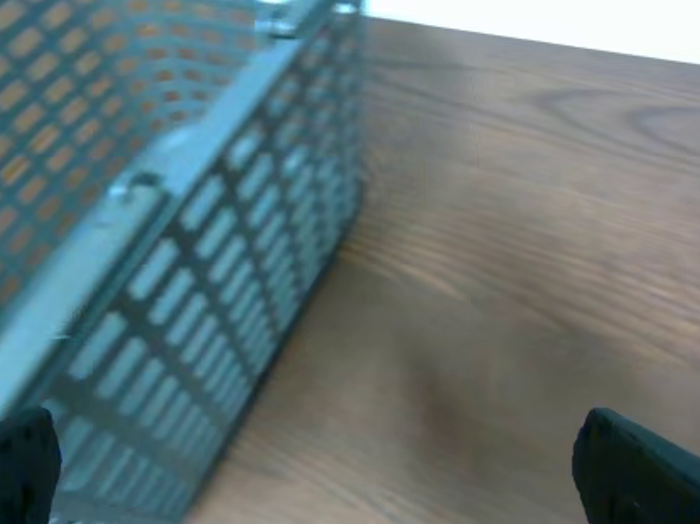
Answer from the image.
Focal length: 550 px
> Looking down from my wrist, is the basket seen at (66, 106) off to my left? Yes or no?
Yes.
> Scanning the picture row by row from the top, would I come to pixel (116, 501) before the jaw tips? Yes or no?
No.
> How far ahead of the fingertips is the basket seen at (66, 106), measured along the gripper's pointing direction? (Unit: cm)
39.4 cm along the approach axis.
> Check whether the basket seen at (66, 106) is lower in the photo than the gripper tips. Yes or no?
No.
